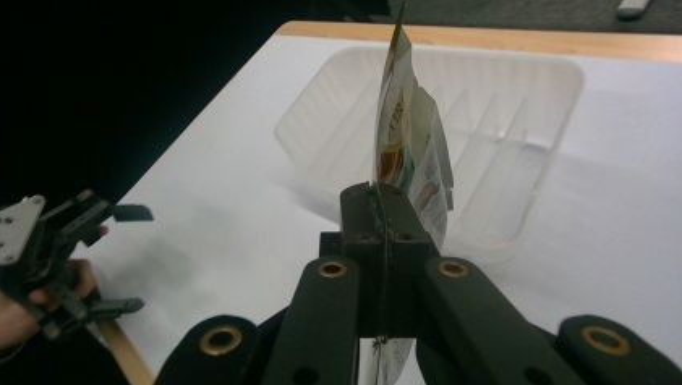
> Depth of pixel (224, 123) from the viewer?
21.6 inches
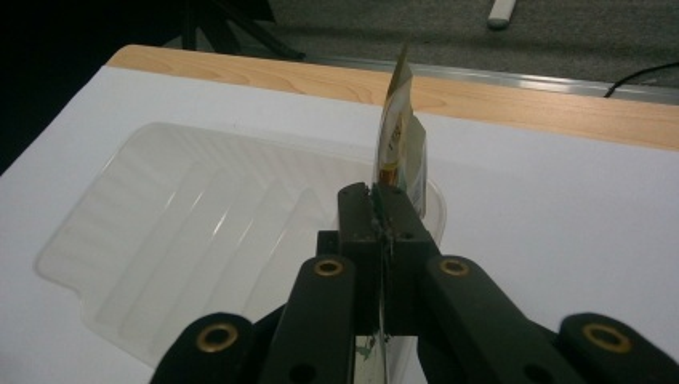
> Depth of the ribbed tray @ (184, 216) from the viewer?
10.2 inches
